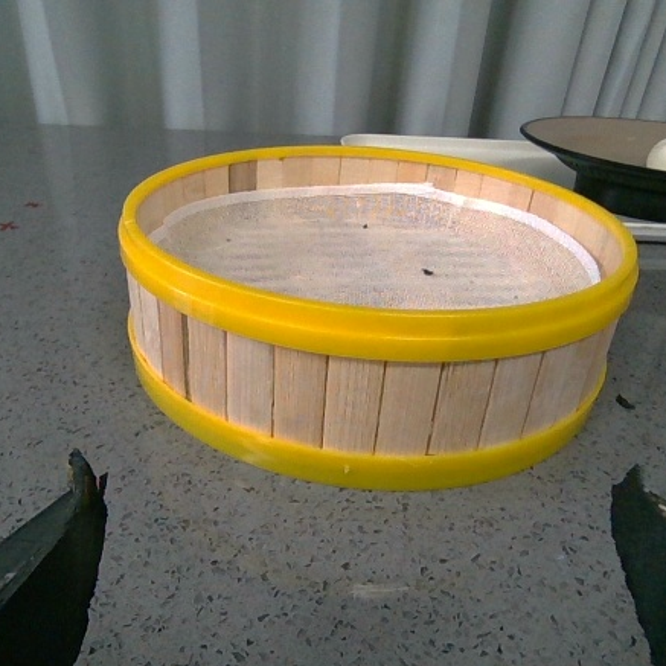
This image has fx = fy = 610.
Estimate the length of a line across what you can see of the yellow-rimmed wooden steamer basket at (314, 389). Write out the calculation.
Physical size: about 17.6 cm
Edges: (130, 296), (609, 340)
Size in pixels = sqrt((609 - 130)^2 + (340 - 296)^2) = 481 px
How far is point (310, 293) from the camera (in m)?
0.279
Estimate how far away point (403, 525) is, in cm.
19.8
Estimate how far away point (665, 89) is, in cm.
67.7
